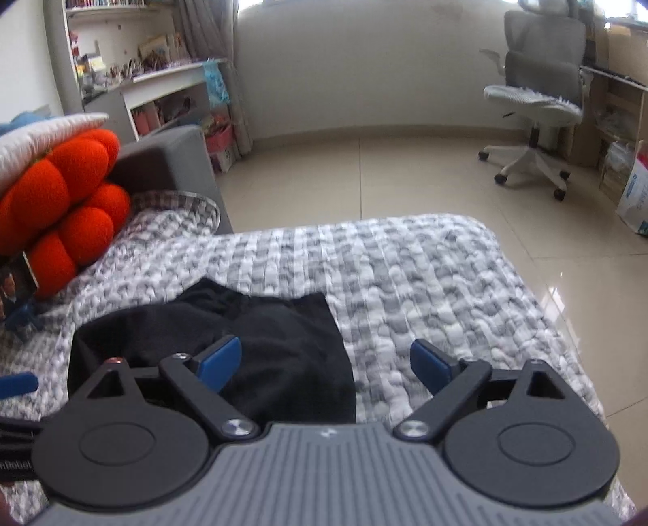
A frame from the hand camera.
camera-to-grey office chair at (538, 100) distance ... 95.9 centimetres
the point at (503, 166) vs the garment at (259, 343) closest ... The garment at (259, 343)
measured depth of the point at (414, 519) ... 3.4 centimetres
depth order the point at (89, 273) vs the point at (175, 351) - farther ... The point at (89, 273)
